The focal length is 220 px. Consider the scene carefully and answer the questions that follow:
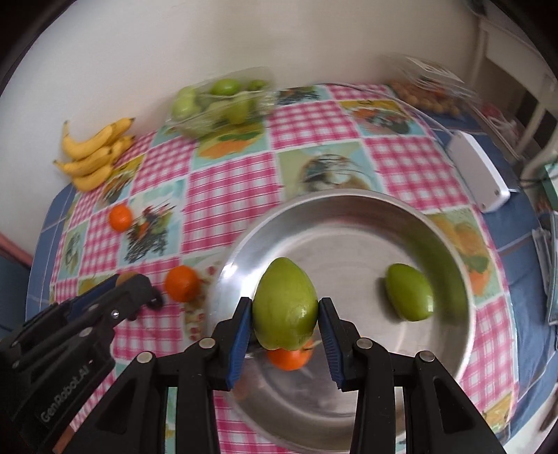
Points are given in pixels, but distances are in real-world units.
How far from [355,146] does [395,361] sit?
0.848ft

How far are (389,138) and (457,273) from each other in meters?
0.206

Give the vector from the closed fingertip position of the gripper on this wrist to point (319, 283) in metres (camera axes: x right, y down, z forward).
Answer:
(0.032, -0.003, 0.063)

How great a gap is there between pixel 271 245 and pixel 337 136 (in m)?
0.184

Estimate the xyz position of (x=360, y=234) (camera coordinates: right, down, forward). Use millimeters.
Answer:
(76, -12, 201)

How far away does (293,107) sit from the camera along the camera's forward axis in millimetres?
312

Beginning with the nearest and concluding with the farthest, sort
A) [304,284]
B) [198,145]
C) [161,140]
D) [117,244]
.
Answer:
[304,284] → [117,244] → [198,145] → [161,140]

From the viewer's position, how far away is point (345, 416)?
0.138 metres

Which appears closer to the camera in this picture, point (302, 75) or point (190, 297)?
point (190, 297)

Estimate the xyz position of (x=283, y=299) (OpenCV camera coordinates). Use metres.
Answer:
(0.000, 0.027, 0.106)

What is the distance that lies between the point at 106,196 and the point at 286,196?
35.5 centimetres

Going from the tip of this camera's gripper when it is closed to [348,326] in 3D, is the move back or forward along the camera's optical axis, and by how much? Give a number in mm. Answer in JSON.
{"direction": "back", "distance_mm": 39}

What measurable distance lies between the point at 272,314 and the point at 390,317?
0.409ft

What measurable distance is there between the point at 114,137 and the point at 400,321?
58.0cm

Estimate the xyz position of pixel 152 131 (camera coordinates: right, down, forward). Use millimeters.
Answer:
(-297, -261, 369)

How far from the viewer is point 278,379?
162mm

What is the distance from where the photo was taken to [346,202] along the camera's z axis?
19.1cm

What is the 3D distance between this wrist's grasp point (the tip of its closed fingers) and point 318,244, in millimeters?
91

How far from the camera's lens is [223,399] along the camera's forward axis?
0.159m

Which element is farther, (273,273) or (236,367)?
(273,273)

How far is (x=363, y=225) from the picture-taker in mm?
199

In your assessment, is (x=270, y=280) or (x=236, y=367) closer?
(x=236, y=367)

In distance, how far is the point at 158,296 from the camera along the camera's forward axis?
19.8cm

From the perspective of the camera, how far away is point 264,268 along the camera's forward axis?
200mm

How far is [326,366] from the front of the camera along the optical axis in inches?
6.37

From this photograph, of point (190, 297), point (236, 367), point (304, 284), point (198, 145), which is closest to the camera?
point (236, 367)

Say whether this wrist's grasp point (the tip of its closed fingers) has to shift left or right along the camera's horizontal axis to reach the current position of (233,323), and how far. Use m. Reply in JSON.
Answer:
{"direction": "left", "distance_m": 0.024}
